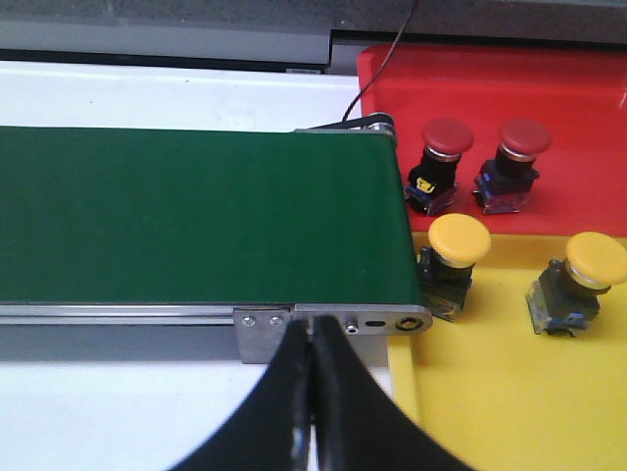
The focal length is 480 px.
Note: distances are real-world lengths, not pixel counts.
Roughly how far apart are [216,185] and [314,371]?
25.4cm

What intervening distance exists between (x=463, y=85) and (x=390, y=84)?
0.262 ft

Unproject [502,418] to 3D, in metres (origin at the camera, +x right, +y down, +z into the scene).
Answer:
(0.119, 0.120, 0.302)

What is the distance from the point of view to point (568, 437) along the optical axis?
11.64 inches

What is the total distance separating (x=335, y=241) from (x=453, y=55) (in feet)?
1.03

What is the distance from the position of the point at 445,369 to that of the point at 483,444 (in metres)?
0.05

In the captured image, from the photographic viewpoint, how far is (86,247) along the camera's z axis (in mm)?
292

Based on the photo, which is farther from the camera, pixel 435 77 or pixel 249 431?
pixel 435 77

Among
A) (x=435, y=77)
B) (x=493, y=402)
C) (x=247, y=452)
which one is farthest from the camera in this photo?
(x=435, y=77)

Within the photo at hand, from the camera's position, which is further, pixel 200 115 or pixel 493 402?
pixel 200 115

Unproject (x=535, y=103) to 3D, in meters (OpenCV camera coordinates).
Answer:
(0.239, -0.128, 0.516)

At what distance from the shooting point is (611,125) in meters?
0.50

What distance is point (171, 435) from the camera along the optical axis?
0.29m

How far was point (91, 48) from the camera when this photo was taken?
0.53m

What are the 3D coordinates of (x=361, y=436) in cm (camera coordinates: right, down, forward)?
(0.7, 3.0, 6.8)

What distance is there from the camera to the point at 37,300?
0.881 feet

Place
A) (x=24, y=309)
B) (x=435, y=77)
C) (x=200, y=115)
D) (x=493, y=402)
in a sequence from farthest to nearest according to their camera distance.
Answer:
(x=435, y=77) > (x=200, y=115) > (x=493, y=402) > (x=24, y=309)

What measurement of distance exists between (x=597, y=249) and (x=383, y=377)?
0.503 feet

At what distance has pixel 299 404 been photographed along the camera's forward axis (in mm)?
77

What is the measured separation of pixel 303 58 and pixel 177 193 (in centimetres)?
28.2

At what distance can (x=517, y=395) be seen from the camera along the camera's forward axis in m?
0.31

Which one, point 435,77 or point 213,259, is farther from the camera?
point 435,77

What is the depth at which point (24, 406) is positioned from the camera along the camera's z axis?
11.82 inches
